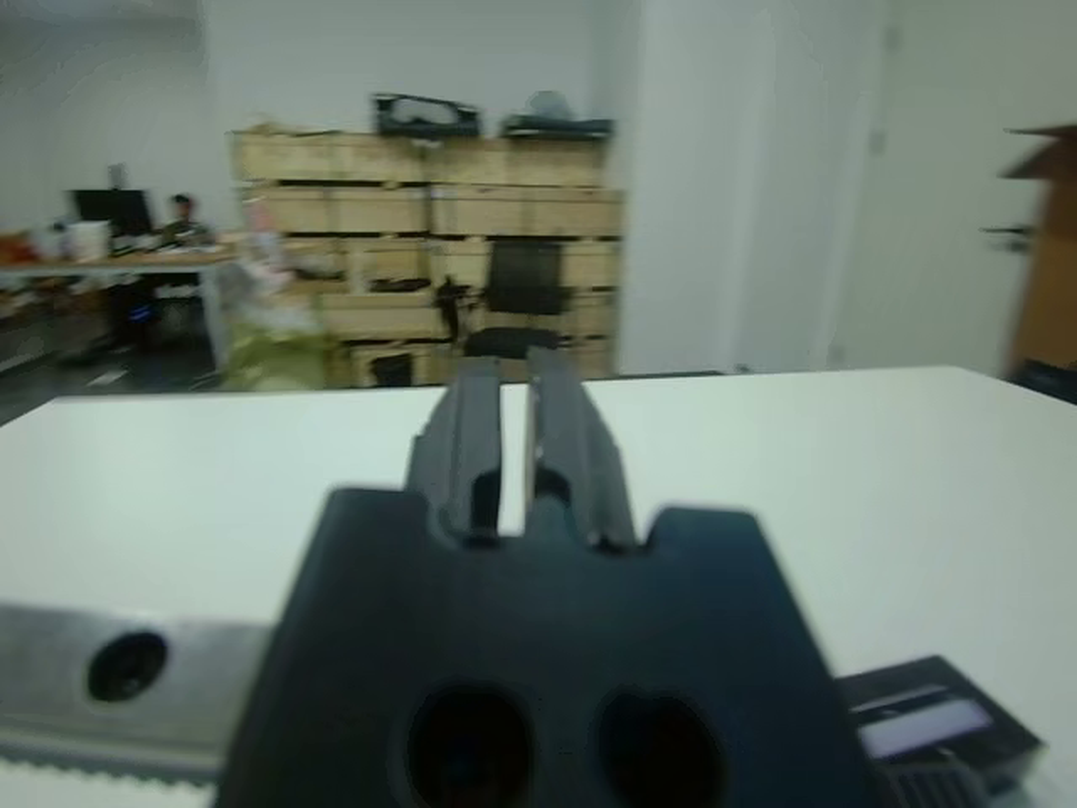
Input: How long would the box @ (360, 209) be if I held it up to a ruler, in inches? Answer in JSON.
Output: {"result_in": 18.4}
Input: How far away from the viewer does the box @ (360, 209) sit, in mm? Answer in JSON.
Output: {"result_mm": 2514}
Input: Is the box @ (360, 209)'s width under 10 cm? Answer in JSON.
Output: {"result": false}
